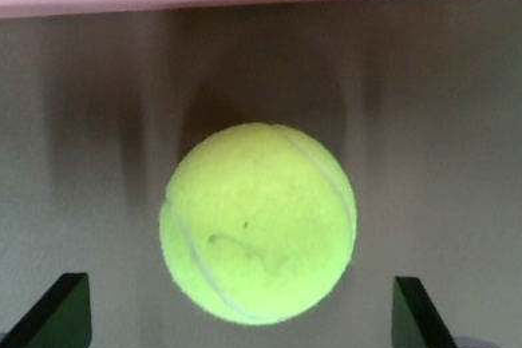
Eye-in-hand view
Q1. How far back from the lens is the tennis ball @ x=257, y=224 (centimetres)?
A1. ~14.7 centimetres

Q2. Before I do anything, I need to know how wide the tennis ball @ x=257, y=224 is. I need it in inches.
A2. ~2.4 inches

